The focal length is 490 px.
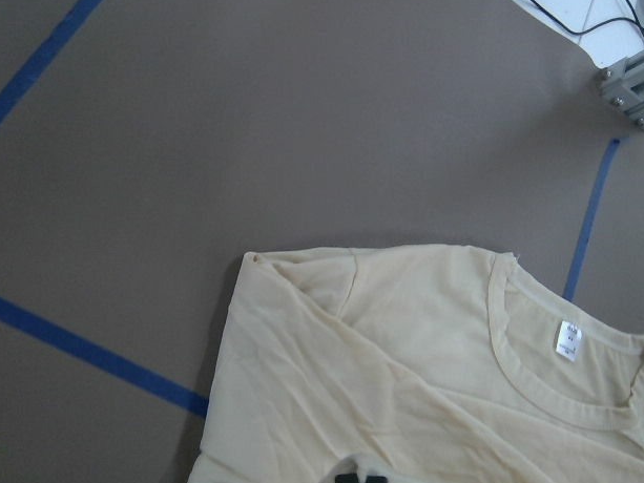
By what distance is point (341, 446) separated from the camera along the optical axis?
297 mm

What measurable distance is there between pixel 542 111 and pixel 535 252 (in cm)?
12.5

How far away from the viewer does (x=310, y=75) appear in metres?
0.345

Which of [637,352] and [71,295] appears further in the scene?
[637,352]

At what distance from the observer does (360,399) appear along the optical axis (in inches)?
12.05

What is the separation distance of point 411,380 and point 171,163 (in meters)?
0.206

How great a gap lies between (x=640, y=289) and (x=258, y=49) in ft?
1.216

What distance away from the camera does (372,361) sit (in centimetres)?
31.4

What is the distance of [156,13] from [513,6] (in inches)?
11.97

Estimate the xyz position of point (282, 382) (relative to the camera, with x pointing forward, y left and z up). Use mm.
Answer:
(294, 24, -85)

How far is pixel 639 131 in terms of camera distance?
1.489 ft

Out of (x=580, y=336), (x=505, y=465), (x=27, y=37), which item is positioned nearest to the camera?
(x=27, y=37)

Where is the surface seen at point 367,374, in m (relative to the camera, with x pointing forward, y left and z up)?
(0.311, -0.029, -0.085)

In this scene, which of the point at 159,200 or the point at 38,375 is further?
the point at 159,200

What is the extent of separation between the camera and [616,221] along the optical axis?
16.64 inches

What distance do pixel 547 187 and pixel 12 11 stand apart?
39.6 cm

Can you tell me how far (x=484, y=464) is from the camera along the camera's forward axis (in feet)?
1.069

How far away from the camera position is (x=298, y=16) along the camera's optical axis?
0.350 meters

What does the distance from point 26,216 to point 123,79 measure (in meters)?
0.100

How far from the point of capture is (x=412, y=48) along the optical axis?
1.248 ft

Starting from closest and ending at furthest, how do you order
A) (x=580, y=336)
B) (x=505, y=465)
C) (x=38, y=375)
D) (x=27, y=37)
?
(x=38, y=375)
(x=27, y=37)
(x=505, y=465)
(x=580, y=336)

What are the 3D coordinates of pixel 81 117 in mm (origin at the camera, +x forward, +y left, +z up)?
(287, 141, 73)

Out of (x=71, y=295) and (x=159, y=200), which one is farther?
(x=159, y=200)
